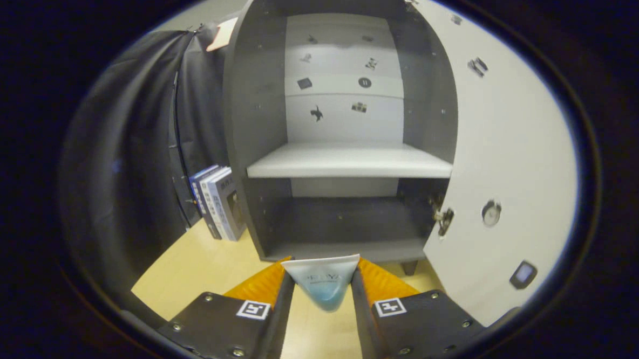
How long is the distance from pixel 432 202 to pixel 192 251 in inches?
29.82

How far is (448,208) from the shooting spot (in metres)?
0.242

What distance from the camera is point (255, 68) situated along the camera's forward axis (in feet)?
0.836

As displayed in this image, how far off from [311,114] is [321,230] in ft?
1.217

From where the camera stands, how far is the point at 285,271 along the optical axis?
113 millimetres

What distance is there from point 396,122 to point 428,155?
209 mm

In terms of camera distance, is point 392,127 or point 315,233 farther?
point 392,127

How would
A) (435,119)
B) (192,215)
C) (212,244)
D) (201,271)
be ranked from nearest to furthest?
(435,119)
(201,271)
(212,244)
(192,215)

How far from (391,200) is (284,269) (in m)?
0.463

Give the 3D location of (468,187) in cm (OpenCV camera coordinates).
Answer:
(21.9, 0.8, 19.2)

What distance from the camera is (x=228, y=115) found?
8.57 inches

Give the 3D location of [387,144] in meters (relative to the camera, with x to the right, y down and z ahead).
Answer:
(0.183, -0.113, 0.449)

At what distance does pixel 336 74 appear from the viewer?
0.444 m

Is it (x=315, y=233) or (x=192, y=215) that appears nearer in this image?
(x=315, y=233)

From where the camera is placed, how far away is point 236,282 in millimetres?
366

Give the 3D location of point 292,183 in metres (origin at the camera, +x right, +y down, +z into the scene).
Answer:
(-0.086, 0.012, 0.564)

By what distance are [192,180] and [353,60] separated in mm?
651

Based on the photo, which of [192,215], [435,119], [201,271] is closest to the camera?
[435,119]

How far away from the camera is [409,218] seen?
41.0 centimetres

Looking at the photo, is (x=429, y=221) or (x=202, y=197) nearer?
(x=429, y=221)

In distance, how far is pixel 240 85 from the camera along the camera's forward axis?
223 mm

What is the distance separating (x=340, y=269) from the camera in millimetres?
114

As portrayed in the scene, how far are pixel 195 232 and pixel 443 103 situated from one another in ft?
3.082
